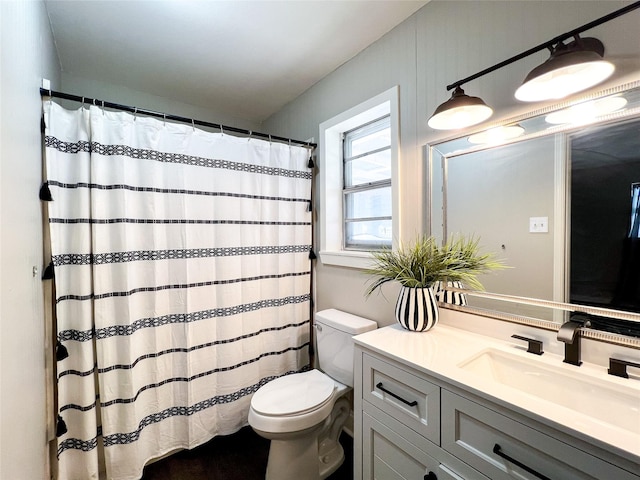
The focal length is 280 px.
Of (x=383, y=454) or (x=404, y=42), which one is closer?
(x=383, y=454)

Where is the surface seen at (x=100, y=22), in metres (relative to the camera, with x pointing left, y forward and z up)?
(1.21, 1.56, 1.20)

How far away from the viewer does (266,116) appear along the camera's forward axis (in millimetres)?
2809

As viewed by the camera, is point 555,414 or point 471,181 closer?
point 555,414

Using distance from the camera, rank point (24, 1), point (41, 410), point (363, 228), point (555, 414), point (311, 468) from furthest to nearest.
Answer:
point (363, 228) > point (311, 468) > point (41, 410) > point (24, 1) > point (555, 414)

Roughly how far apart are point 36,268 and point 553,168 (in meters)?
2.09

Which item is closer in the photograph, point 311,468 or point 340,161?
point 311,468

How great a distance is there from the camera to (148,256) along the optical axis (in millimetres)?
1560

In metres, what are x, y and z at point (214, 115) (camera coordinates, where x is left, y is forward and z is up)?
(1.02, 2.73, 1.20)

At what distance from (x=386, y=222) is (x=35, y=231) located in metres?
1.76

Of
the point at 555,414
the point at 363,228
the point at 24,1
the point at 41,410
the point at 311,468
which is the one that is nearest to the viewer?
the point at 555,414

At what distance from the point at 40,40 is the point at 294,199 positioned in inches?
59.2

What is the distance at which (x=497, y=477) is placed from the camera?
0.79m

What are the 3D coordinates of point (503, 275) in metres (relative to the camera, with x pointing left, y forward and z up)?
(-0.78, 1.19, -0.15)

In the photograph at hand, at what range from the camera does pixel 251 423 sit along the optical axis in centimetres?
140

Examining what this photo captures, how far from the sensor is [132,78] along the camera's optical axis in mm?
2129

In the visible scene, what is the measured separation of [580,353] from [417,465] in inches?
26.8

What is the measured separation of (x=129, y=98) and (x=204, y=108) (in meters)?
0.59

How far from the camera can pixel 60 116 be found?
1357 mm

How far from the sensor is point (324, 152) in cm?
210

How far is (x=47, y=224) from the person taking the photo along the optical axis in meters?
1.31

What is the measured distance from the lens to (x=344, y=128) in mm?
2037

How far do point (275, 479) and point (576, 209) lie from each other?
179cm
